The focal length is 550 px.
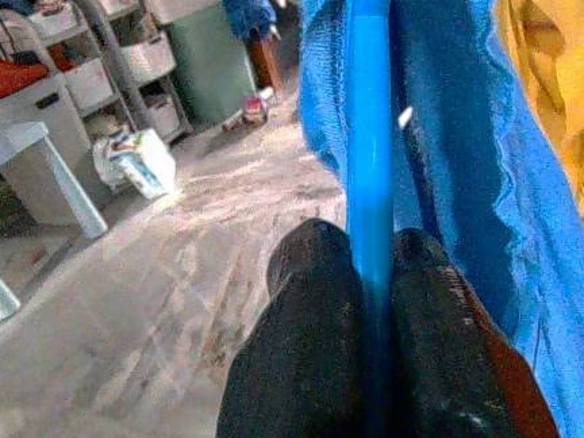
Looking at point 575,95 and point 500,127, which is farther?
point 575,95

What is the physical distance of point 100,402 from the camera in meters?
1.25

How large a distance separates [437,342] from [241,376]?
0.076ft

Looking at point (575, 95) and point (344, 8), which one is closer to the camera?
point (344, 8)

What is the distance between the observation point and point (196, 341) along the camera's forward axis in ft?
4.34

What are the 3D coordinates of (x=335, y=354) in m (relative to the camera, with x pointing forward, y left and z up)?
(0.062, -0.005, -0.015)

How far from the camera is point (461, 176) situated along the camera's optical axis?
0.407ft

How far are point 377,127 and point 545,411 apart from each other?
0.167ft

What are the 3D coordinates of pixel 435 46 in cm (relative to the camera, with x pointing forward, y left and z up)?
(11.6, -3.1, 3.7)

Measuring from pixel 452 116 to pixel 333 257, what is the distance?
5.8 cm

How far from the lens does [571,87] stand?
635mm

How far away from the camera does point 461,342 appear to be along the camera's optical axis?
63 mm

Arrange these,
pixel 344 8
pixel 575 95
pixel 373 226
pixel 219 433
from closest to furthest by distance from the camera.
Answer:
pixel 219 433 → pixel 373 226 → pixel 344 8 → pixel 575 95

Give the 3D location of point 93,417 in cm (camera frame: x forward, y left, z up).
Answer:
(121.1, 43.2, -43.3)

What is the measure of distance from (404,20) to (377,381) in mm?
80

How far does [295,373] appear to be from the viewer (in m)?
0.06

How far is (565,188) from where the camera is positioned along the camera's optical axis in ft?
0.45

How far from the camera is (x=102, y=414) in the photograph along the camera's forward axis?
3.973ft

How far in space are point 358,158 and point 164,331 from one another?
54.10 inches

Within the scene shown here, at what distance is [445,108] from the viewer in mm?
121

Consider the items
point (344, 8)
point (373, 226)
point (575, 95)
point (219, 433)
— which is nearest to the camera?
point (219, 433)
